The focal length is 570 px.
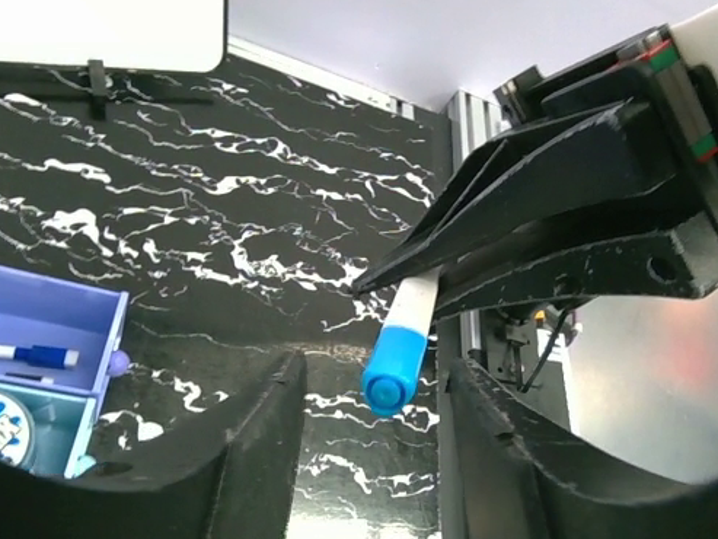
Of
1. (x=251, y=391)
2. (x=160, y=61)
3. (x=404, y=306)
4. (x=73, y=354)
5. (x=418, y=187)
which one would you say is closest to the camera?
(x=251, y=391)

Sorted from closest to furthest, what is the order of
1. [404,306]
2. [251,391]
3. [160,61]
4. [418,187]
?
1. [251,391]
2. [404,306]
3. [160,61]
4. [418,187]

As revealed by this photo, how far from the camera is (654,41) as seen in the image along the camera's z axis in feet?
0.447

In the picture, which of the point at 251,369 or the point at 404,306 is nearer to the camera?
the point at 404,306

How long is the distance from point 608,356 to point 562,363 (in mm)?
76

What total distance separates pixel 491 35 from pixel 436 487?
0.548m

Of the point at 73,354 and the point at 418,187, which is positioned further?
the point at 418,187

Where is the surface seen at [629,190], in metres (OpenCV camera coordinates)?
(0.068, -0.020, 0.139)

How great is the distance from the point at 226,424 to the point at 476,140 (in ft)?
2.251

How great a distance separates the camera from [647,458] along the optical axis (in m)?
0.615

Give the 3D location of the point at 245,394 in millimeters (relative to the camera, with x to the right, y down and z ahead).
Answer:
(-22, 25, 112)

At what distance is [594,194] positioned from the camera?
14.8 centimetres

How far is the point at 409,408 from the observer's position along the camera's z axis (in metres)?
0.529

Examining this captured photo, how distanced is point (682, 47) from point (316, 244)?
0.456 meters

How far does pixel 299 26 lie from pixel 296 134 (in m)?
0.178

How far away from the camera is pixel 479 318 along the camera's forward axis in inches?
23.67

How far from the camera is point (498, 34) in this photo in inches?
28.30

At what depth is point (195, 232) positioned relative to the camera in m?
0.527

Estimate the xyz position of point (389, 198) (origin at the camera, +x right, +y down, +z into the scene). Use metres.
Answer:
(0.035, -0.079, 0.642)

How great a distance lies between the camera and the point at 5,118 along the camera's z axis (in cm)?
50.5

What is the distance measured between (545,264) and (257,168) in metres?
0.457

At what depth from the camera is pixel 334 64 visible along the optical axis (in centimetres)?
75.0
